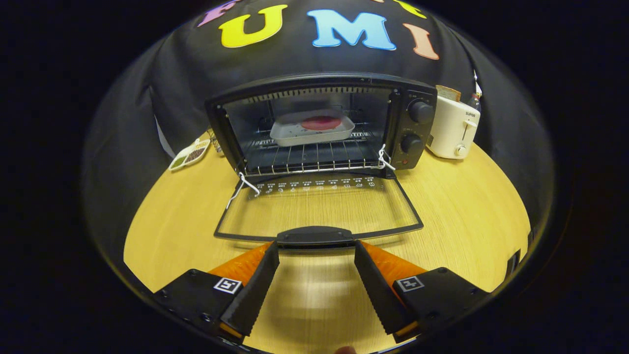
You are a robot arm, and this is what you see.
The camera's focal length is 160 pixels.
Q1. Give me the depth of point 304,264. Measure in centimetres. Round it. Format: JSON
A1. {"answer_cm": 17}

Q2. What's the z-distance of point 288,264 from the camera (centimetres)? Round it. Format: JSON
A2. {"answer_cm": 17}

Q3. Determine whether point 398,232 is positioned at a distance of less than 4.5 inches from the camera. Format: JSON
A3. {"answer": false}

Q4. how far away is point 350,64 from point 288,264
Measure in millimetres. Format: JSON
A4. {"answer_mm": 746}

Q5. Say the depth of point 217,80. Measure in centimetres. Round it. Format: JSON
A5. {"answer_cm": 47}

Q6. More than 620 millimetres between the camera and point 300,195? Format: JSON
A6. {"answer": false}

